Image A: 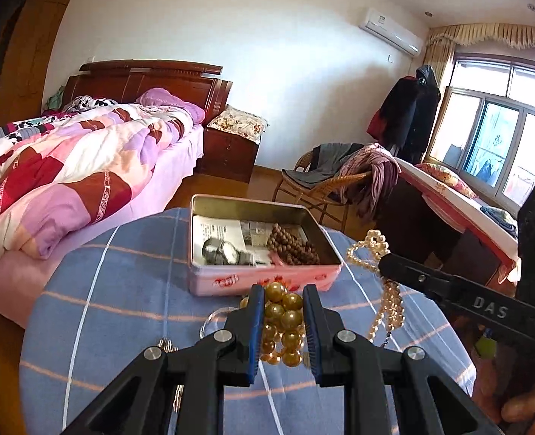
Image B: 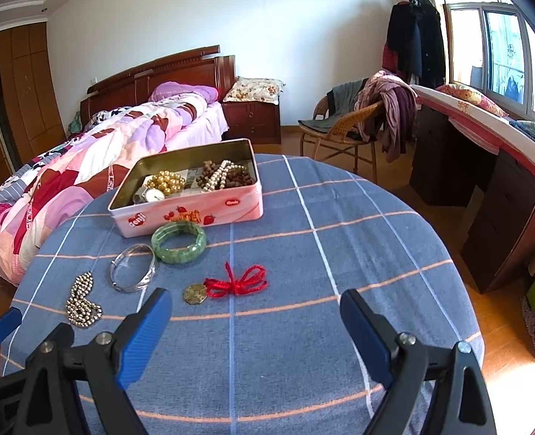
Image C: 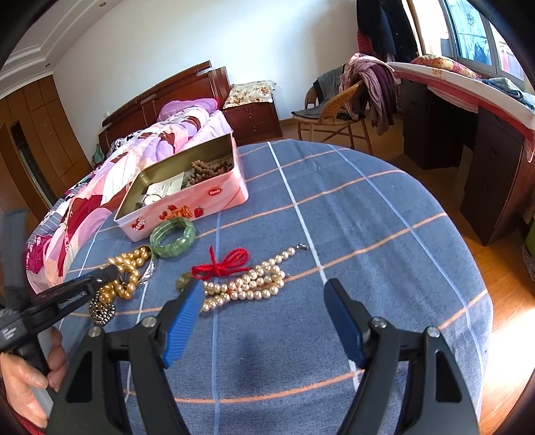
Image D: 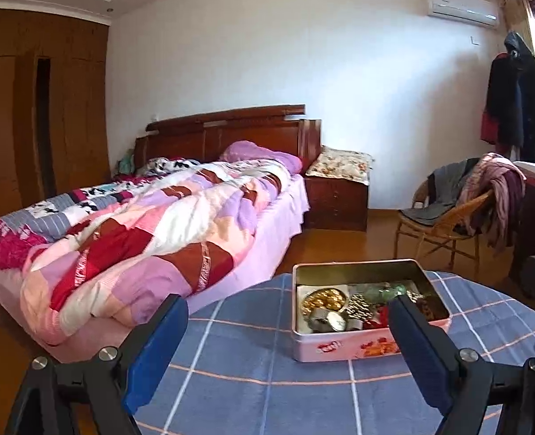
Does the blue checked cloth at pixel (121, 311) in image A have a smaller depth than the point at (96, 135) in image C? yes
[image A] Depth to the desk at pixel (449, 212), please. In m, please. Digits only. 1.007
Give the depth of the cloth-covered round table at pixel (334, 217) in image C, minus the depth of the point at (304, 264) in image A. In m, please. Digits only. -0.129
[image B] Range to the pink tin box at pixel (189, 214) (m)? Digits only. 0.259
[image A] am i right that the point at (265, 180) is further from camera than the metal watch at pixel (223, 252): yes
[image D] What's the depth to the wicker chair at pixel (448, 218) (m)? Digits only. 1.007
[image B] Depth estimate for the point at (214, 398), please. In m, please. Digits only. 0.119
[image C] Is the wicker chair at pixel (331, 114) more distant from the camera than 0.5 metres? yes
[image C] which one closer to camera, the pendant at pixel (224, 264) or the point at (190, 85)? pendant at pixel (224, 264)
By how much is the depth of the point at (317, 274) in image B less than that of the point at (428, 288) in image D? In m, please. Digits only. 0.126
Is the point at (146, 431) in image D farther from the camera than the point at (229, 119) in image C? no
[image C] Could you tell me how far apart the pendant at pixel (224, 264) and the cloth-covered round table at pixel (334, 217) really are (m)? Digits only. 0.116
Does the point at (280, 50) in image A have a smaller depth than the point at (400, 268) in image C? no
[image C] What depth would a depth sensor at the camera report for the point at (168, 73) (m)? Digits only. 1.771
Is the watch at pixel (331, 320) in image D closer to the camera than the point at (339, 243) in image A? yes
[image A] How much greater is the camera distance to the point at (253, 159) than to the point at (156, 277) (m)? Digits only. 1.923
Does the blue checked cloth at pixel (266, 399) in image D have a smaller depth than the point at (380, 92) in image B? yes
